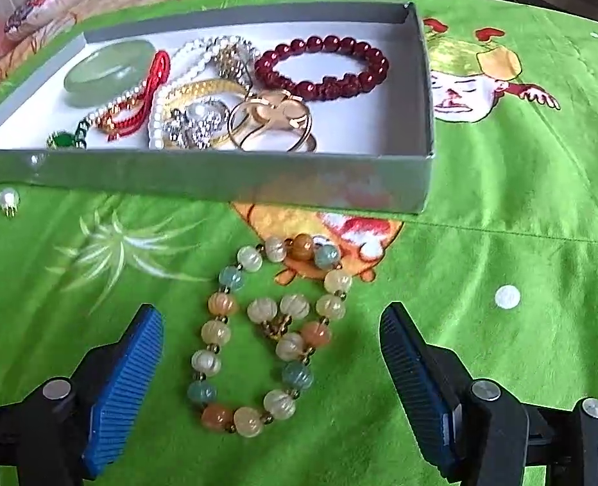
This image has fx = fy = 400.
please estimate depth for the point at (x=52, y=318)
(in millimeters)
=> 148
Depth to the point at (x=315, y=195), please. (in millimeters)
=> 161
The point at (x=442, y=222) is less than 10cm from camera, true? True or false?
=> false
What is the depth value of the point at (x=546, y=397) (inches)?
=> 4.3
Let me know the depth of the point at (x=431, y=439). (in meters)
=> 0.074
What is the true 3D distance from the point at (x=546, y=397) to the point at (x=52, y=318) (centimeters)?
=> 19.7
